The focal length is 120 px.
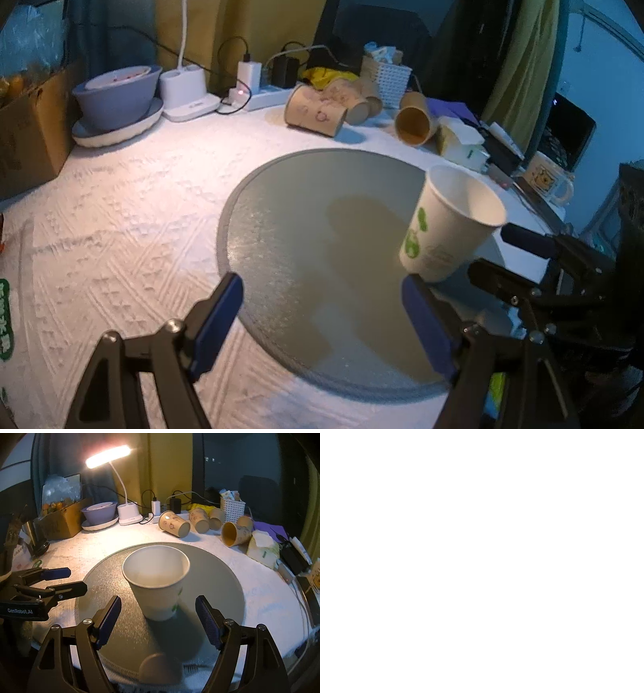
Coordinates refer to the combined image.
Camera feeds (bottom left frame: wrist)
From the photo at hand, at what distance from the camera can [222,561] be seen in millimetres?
256

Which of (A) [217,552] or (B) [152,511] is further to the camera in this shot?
(B) [152,511]

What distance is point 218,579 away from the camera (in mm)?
214

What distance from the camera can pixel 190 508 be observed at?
1.672 feet

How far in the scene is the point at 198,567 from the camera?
0.803ft

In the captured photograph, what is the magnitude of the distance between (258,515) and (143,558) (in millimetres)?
893

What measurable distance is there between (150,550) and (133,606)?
9.1 cm

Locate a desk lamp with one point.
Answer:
(128, 513)

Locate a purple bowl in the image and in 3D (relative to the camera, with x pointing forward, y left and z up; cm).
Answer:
[100, 513], at (41.6, 23.0, 19.9)

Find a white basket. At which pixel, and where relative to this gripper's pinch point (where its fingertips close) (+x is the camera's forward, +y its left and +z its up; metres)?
[232,509], offset (0.270, -0.298, 0.259)

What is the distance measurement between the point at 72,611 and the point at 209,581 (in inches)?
10.12

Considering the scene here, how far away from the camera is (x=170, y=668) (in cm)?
9.7

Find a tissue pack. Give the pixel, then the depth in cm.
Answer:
[262,549], 22.3 cm

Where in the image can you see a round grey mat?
(216, 581)

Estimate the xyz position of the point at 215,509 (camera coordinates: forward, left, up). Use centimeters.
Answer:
(42.1, -22.6, 21.7)

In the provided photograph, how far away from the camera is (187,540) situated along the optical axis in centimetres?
34.7

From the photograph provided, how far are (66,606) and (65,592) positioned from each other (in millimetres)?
116

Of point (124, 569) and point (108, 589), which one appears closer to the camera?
point (124, 569)

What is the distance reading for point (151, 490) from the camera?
0.448m

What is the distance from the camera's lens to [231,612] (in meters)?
0.155

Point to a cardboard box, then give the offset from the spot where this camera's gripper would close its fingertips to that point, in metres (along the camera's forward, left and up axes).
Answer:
[62,523], offset (0.228, 0.384, 0.198)

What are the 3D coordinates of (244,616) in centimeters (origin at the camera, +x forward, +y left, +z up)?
(14.7, -13.7, -8.3)

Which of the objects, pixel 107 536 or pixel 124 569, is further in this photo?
pixel 107 536
